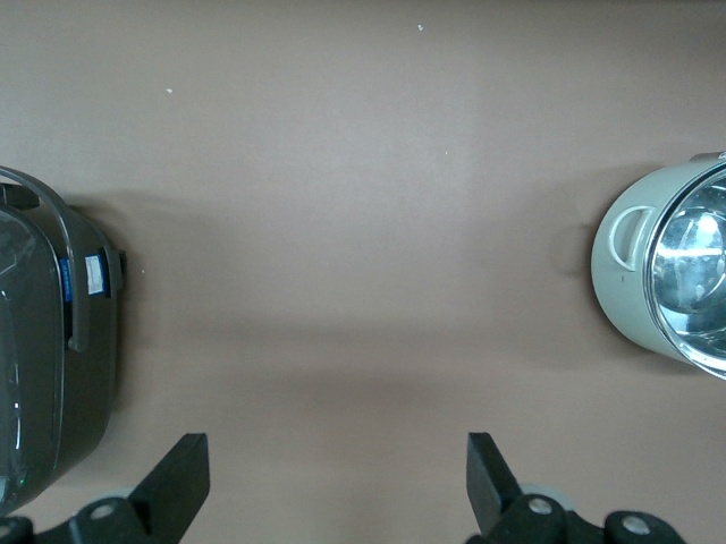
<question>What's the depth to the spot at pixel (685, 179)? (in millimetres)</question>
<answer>460</answer>
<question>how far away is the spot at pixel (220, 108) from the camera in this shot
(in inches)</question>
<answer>22.8</answer>
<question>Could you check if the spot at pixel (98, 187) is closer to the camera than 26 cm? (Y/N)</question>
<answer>N</answer>
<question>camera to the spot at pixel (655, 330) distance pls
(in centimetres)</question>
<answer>47.4</answer>
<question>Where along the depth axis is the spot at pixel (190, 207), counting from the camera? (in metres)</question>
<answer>0.592</answer>
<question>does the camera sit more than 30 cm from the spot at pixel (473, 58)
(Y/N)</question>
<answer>Y</answer>
